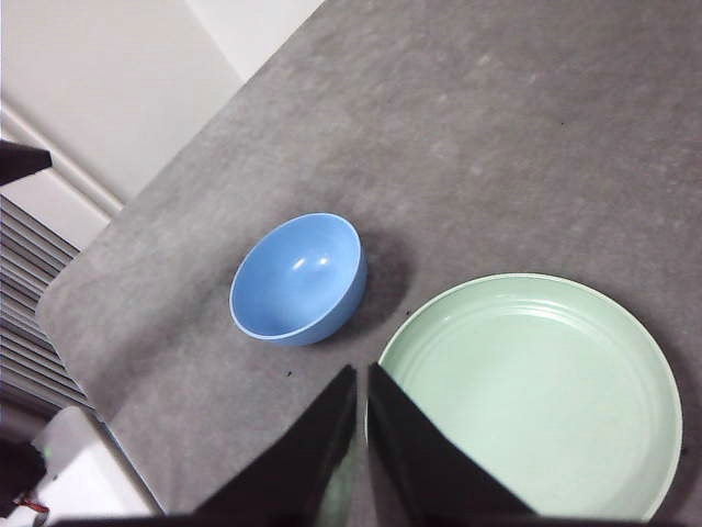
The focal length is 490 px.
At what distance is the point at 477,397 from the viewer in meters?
0.356

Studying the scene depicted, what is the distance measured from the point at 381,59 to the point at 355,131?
0.145 metres

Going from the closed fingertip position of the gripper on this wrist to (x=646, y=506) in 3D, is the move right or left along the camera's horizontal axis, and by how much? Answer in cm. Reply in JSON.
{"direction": "right", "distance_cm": 15.4}

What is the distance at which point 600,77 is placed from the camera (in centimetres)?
49.5

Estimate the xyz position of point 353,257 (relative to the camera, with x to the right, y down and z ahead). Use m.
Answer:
(-0.006, -0.004, 0.456)

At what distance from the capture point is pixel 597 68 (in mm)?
505

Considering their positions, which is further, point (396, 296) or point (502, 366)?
point (396, 296)

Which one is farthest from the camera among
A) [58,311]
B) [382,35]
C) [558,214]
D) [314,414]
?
[382,35]

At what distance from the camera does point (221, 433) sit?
1.460ft

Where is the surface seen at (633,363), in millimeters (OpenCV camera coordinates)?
(176, 66, 320)

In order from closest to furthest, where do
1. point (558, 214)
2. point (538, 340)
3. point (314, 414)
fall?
point (314, 414)
point (538, 340)
point (558, 214)

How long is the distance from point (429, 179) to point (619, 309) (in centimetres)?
24.4

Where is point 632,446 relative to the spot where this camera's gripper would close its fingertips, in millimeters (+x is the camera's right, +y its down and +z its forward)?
(164, 82, 177)

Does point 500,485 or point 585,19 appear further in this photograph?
point 585,19

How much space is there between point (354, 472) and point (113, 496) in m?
0.248

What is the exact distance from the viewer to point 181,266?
24.49 inches

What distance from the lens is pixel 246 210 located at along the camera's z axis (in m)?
0.634

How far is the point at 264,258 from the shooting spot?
1.614ft

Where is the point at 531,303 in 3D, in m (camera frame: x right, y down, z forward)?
(0.130, 0.031, 0.374)

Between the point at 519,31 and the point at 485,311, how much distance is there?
15.43 inches

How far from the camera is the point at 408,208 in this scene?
0.508 meters

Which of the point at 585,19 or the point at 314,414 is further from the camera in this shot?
the point at 585,19

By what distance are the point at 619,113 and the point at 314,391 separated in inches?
14.76

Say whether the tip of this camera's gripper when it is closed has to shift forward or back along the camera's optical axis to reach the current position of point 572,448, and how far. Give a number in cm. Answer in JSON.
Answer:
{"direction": "forward", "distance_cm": 19.2}

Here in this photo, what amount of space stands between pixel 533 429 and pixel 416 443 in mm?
280

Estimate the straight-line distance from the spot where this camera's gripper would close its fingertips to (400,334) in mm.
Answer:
268

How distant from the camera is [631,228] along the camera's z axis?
1.271 feet
